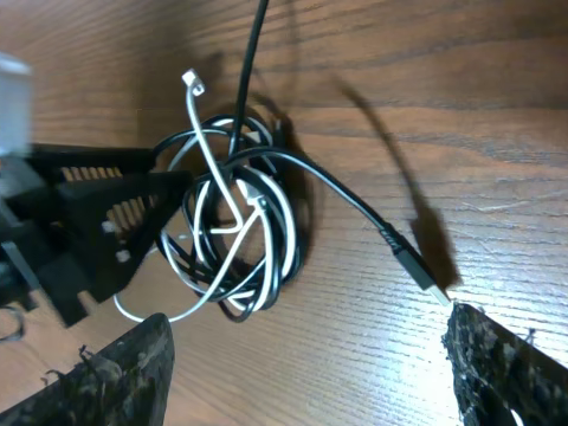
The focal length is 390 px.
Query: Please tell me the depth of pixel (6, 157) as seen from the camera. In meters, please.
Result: 0.180 meters.
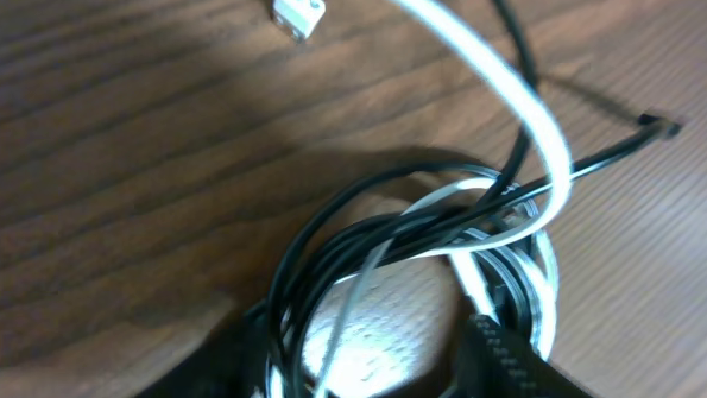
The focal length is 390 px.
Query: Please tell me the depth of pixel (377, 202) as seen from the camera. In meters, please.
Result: 0.139 meters.
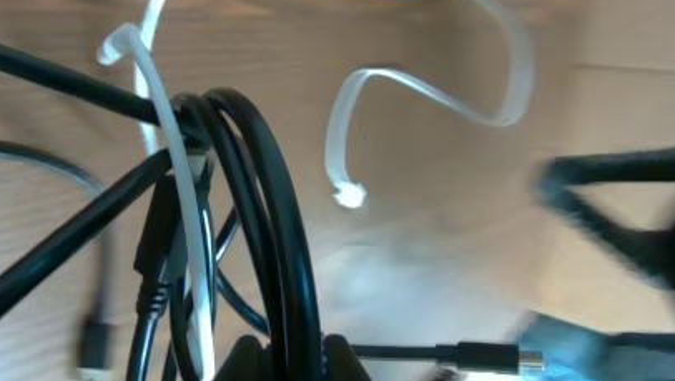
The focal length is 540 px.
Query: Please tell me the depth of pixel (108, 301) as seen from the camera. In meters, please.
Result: 0.255 meters.
